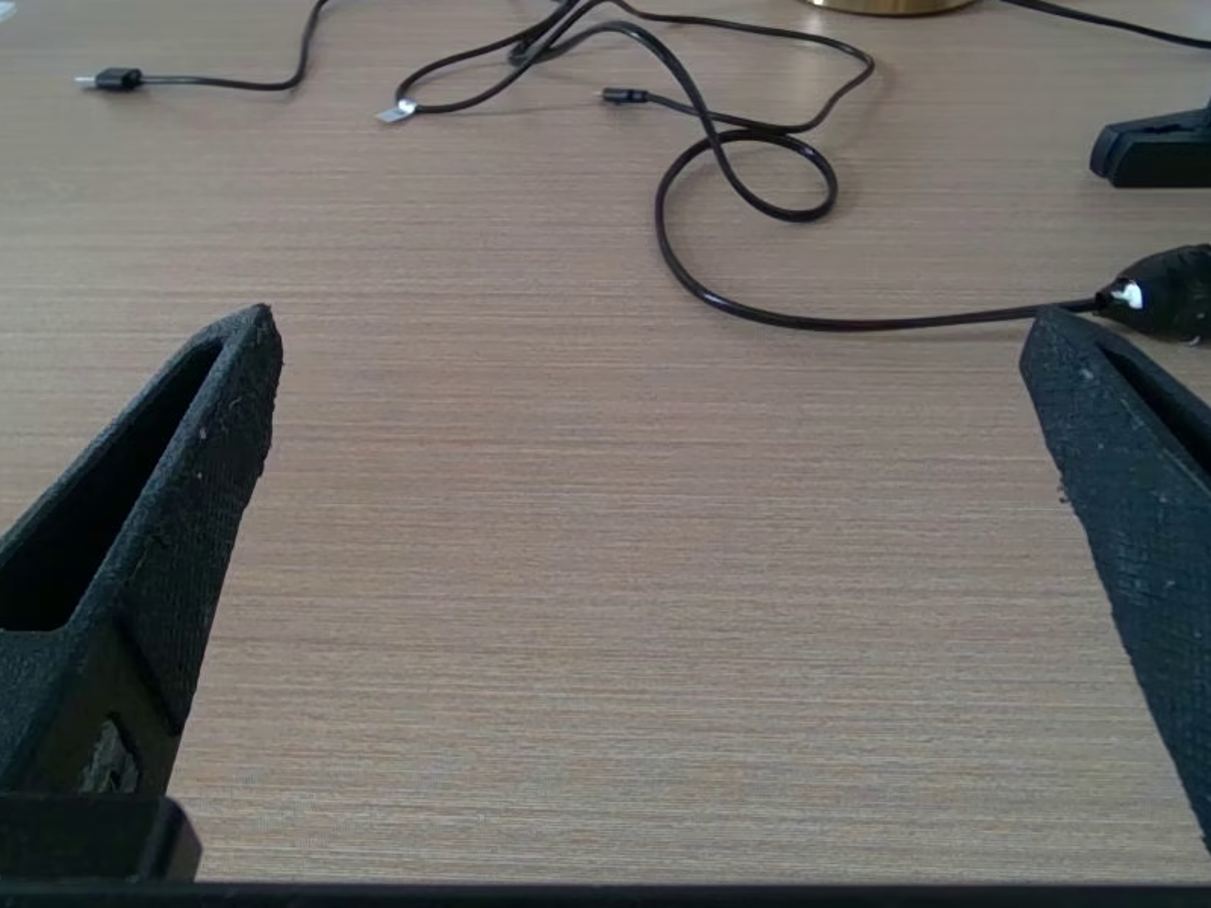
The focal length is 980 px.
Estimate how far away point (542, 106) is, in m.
0.445
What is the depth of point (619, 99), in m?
0.438
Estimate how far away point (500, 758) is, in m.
0.218
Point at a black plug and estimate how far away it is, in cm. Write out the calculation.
Location: (1181, 297)
Edges: (1173, 250), (1199, 340)
Size in the image = sqrt((1199 - 1173)^2 + (340 - 250)^2) = 94 px
Physical size ≈ 3.0 cm
Depth = focal length * physical size / size in the image = 980 * 3.0 / 94 = 31.3 cm
